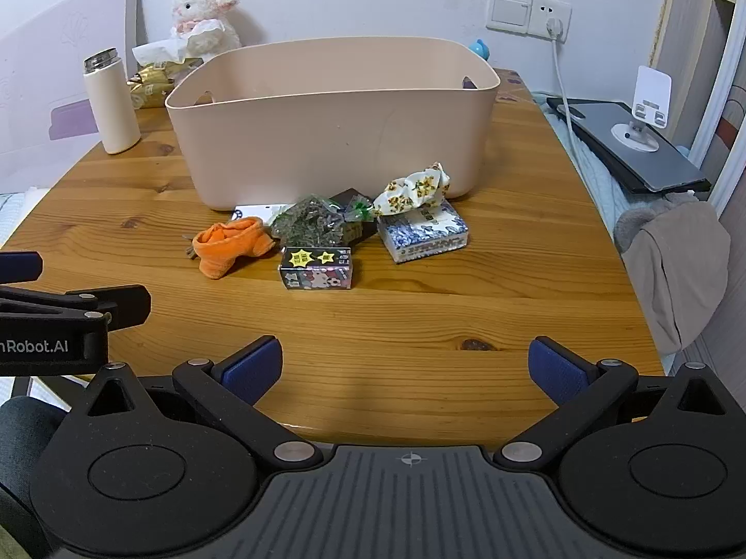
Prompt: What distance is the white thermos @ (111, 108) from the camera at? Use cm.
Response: 39

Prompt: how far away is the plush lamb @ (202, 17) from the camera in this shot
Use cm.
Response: 56

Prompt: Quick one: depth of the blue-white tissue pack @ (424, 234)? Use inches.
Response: 12

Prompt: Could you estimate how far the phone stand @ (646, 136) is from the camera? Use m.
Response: 0.61

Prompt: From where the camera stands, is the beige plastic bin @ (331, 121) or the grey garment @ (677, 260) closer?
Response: beige plastic bin

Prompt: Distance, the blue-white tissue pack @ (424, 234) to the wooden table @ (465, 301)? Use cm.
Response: 6

